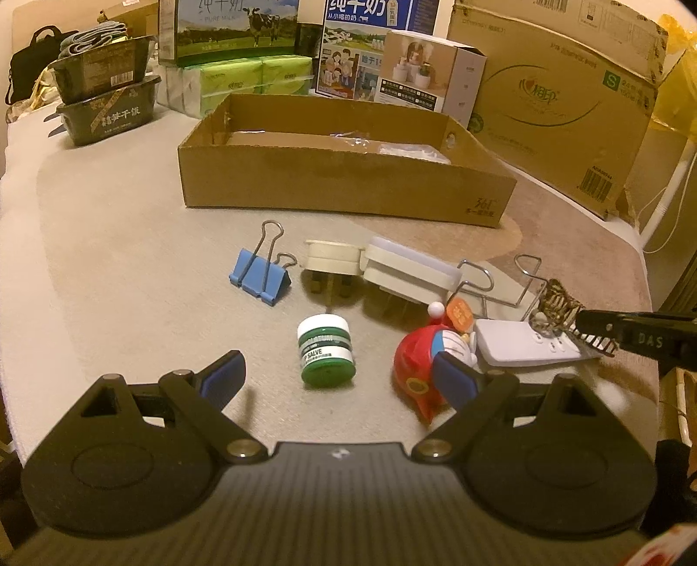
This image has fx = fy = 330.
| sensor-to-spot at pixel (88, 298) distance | 193 mm |
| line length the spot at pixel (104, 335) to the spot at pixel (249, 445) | 183 mm |
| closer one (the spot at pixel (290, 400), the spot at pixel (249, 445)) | the spot at pixel (249, 445) |
